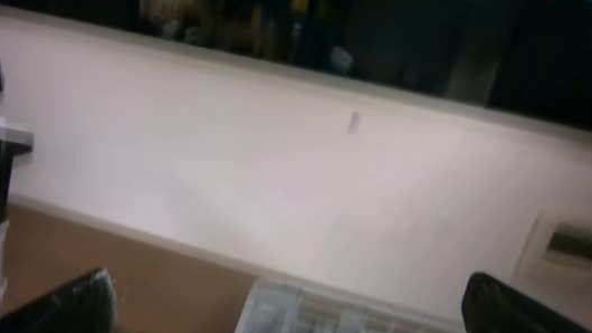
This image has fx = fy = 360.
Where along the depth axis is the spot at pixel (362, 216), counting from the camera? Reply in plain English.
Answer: Looks like 69 cm.
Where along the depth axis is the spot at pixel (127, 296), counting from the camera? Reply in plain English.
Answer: Looks like 56 cm.
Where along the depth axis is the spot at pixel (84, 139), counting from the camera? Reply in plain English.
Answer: Looks like 73 cm.
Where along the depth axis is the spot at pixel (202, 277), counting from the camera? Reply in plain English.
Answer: Looks like 64 cm.
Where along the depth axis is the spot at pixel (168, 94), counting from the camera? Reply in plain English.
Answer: Looks like 67 cm.
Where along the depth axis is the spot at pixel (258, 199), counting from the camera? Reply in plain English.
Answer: Looks like 71 cm.
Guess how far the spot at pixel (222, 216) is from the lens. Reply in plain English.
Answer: Somewhere near 73 cm.
